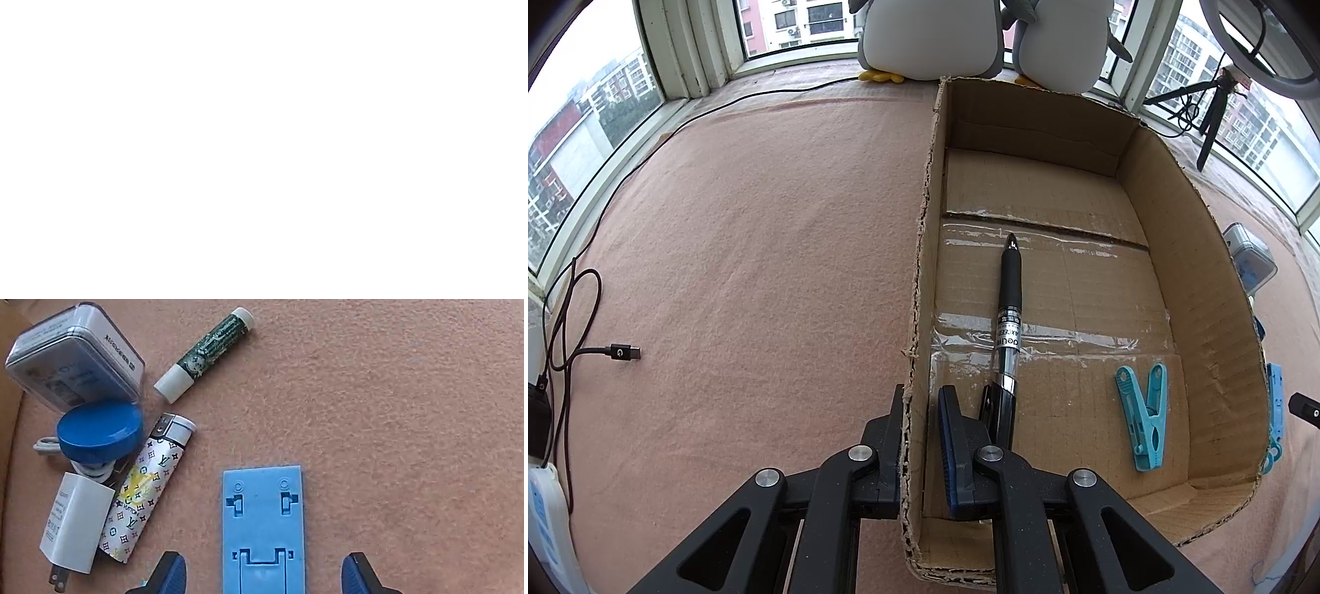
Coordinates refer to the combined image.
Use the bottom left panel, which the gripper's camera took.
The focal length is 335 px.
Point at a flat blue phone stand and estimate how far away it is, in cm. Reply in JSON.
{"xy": [263, 552], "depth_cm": 14.4}
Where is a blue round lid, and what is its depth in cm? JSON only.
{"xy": [100, 432], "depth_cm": 15.9}
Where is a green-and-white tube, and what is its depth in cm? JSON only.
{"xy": [206, 351], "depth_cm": 17.8}
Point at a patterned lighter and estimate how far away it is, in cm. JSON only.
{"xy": [147, 497], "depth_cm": 16.0}
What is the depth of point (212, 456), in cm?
17.1
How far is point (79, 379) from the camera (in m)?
0.165
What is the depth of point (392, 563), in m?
0.136
